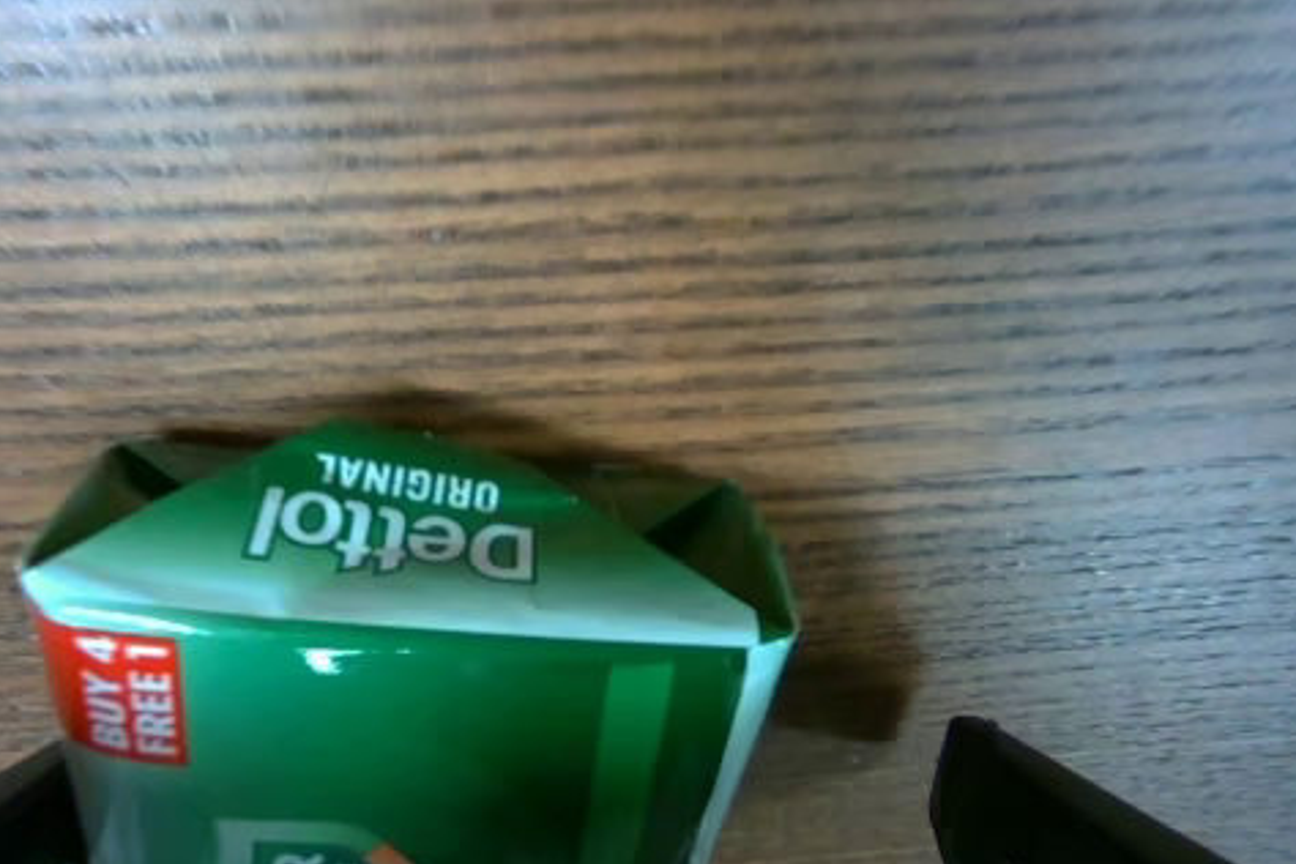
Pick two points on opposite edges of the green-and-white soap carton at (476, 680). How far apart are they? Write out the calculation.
Actual size: about 5.2 cm
Edges: (53, 680), (775, 680)
Size in the image = 775 - 53 = 722 px
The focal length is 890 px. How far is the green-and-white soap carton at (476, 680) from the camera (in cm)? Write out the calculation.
Depth = focal length * actual size / size in the image = 890 * 5.2 / 722 = 6.4 cm
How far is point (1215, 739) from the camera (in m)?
0.104
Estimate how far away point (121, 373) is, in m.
0.079
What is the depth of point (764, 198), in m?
0.073
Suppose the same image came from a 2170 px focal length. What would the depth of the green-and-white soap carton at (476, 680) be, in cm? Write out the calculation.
Depth = focal length * actual size / size in the image = 2170 * 5.2 / 722 = 15.6 cm
